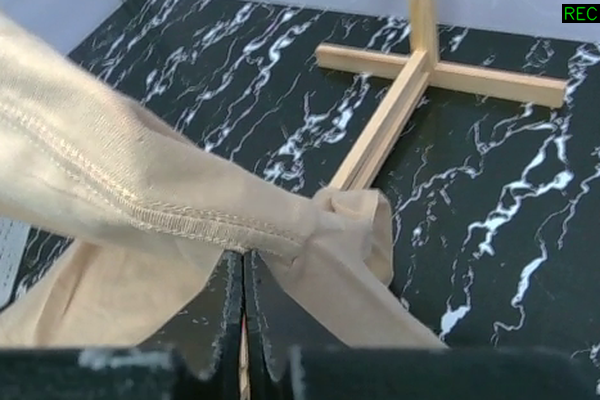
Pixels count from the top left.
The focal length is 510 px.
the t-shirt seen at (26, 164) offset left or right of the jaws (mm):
left: 73
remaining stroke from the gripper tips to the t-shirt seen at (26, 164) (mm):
36
